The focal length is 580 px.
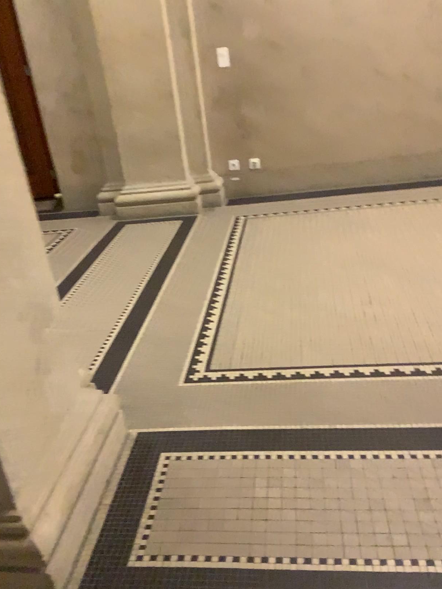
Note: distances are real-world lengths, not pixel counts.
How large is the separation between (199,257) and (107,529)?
226cm

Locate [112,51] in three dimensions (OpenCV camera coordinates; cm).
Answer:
(-83, -186, 438)

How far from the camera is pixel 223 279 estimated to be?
3.41 m

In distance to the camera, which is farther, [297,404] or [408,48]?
[408,48]

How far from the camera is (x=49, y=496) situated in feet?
5.38

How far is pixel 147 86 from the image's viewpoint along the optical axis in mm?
4553

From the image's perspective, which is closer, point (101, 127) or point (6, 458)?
point (6, 458)

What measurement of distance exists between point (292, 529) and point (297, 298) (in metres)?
1.55

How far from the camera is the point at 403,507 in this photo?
1686 mm

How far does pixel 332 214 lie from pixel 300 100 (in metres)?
1.14

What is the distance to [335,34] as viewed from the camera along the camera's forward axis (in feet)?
14.9

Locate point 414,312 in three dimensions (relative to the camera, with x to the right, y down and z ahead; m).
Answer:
(0.93, 0.08, 2.77)

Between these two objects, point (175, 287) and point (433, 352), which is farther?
point (175, 287)

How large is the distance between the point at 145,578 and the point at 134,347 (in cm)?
132

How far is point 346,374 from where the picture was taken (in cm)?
235

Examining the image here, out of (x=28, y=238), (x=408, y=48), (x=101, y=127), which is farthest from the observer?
(x=101, y=127)

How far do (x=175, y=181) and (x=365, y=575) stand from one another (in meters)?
3.91

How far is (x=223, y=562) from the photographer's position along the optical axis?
1592mm

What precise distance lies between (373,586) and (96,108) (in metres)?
4.31

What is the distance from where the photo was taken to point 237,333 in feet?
9.11

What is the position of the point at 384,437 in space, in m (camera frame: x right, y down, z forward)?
(0.56, 0.49, 1.99)

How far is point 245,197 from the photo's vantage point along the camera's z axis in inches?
192

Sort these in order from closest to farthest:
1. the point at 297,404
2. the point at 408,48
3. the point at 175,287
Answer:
the point at 297,404 → the point at 175,287 → the point at 408,48
